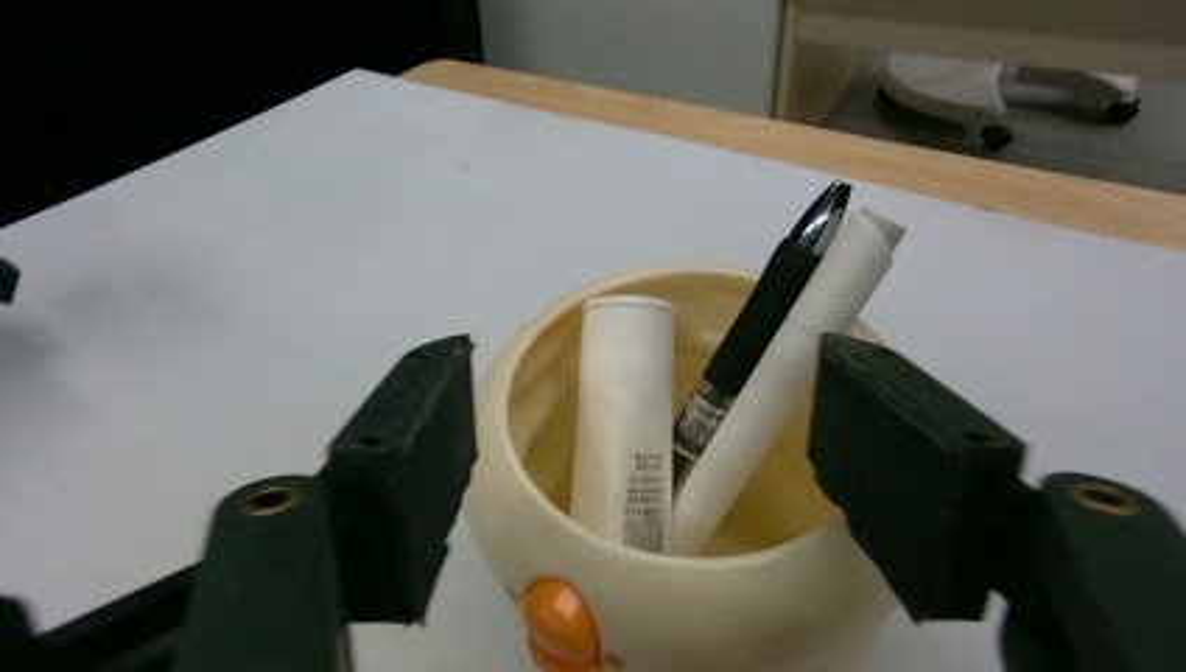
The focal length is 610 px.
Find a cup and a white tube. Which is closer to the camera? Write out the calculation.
Cup: at (667, 564), depth ≈ 10.1 cm
White tube: at (625, 421), depth ≈ 13.4 cm
Comparison: 10.1 < 13.4
Answer: cup
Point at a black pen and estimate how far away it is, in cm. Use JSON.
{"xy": [756, 329], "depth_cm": 14.0}
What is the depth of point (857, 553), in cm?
8.8
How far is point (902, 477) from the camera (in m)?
0.073
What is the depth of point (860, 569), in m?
0.090
